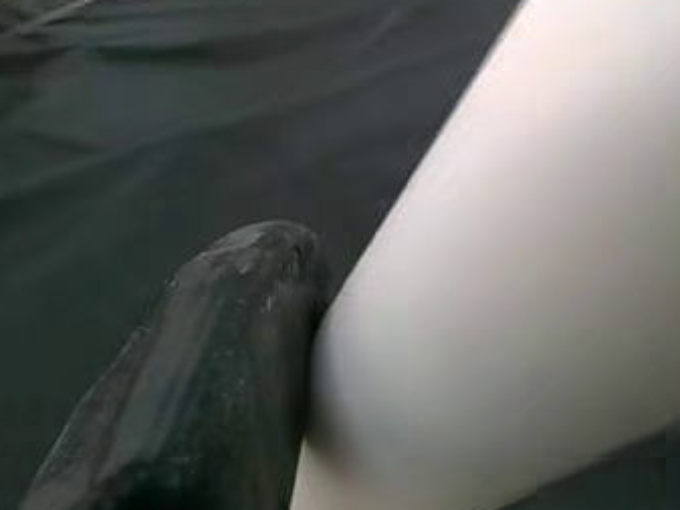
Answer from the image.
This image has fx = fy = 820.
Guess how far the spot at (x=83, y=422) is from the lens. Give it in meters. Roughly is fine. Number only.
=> 0.07
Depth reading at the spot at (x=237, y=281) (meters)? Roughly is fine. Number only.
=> 0.08
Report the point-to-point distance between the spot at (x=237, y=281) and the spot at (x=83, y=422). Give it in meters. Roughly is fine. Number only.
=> 0.02
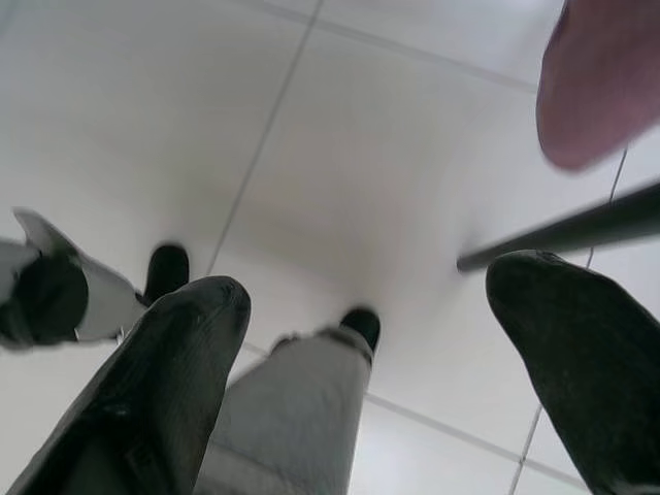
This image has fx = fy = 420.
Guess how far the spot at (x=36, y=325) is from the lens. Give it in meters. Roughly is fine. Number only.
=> 0.35
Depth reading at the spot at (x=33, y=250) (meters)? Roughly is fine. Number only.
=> 0.37
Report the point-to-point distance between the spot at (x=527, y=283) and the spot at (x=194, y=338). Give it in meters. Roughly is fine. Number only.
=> 0.07
